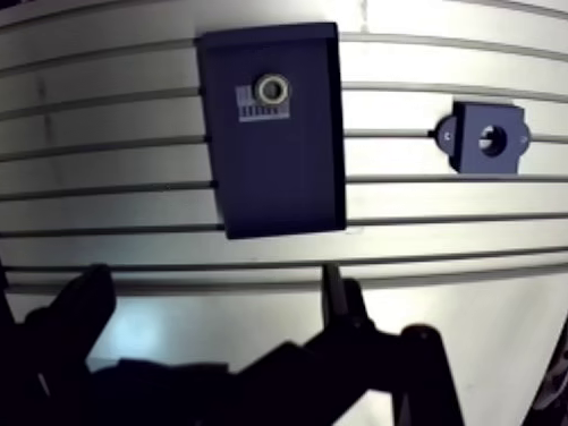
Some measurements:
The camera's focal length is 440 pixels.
**Question:** distance from camera to the spot at pixel (464,204) (centimeters)?
**Answer:** 47.2 cm

**Question:** distance from camera to the spot at pixel (104,269) (centimeters)?
**Answer:** 16.3 cm

**Question:** distance from camera to the spot at pixel (191,165) (centimeters)?
**Answer:** 44.9 cm

**Question:** distance from camera to the spot at pixel (447,67) (centimeters)?
**Answer:** 41.2 cm

**Question:** distance from camera to the spot at pixel (95,96) (centimeters)?
**Answer:** 41.5 cm

**Question:** distance from camera to the spot at pixel (127,160) (centimeters)?
**Answer:** 44.5 cm

